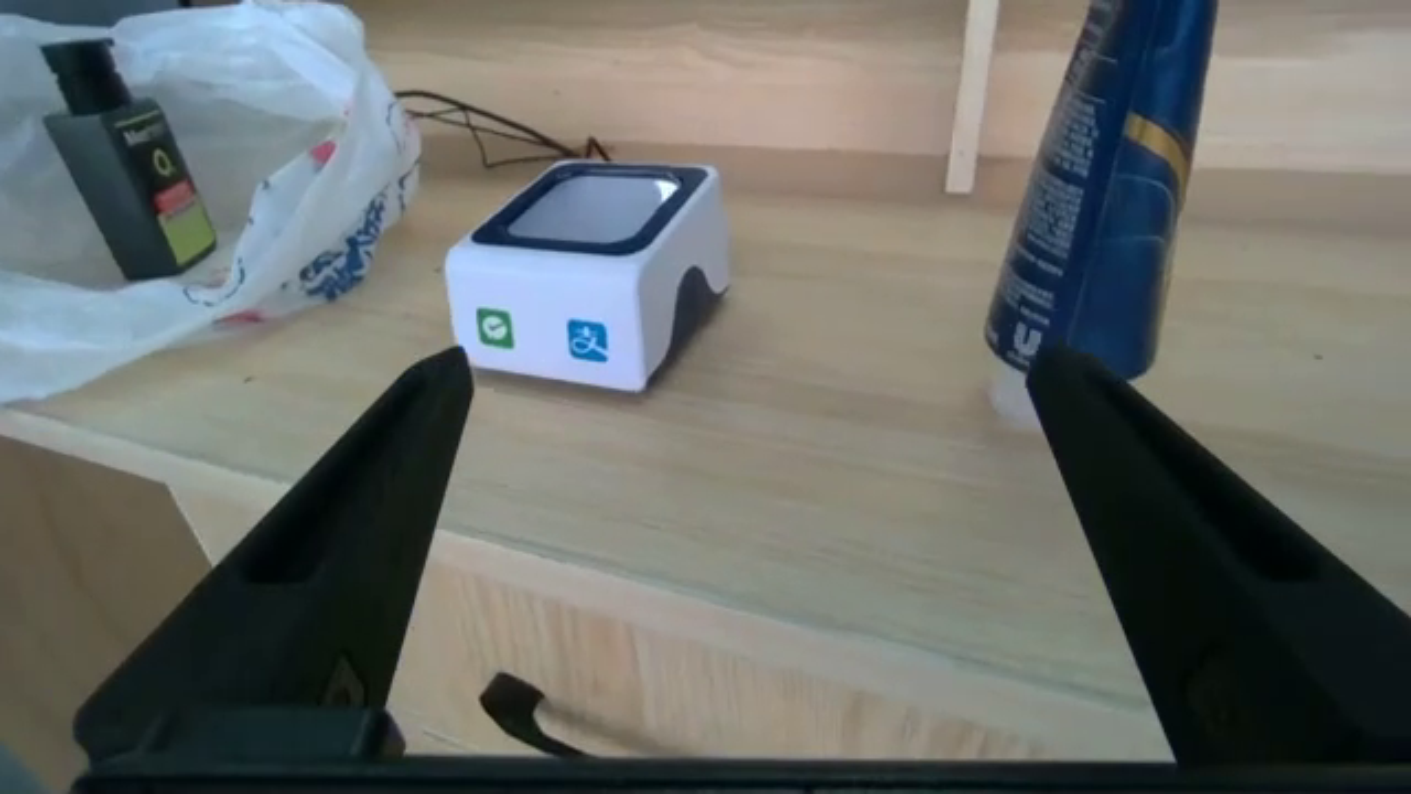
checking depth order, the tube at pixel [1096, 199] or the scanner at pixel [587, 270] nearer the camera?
tube
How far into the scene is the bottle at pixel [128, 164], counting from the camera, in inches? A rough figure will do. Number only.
17
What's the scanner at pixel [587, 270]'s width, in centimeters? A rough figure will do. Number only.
14
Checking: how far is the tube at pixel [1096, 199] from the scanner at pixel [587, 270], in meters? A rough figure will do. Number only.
0.18
